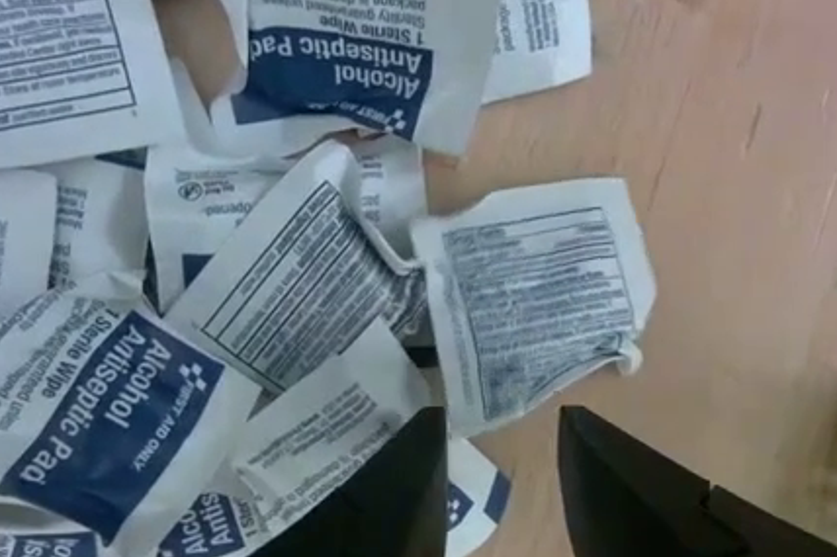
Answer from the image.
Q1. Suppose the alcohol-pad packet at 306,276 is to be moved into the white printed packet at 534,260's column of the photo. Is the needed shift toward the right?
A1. Yes.

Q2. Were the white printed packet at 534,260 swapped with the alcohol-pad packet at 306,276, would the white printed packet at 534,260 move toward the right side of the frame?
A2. No.

